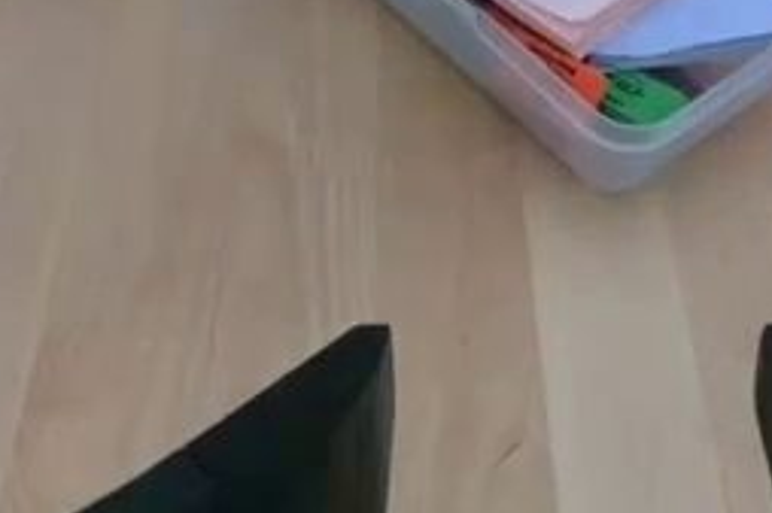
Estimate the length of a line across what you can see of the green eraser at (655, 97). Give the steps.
Physical size ≈ 2.6 cm
Opposite edges: (606, 97), (688, 97)
Apparent size = 688 − 606 = 82 px
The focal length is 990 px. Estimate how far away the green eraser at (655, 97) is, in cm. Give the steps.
Distance = focal length × physical size ÷ apparent size = 990 × 2.6 ÷ 82 = 31.4 cm
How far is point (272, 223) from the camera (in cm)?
30.2
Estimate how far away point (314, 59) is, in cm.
34.8
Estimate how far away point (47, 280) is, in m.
0.282
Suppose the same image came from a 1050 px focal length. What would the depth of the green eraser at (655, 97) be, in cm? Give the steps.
Distance = focal length × physical size ÷ apparent size = 1050 × 2.6 ÷ 82 = 33.3 cm
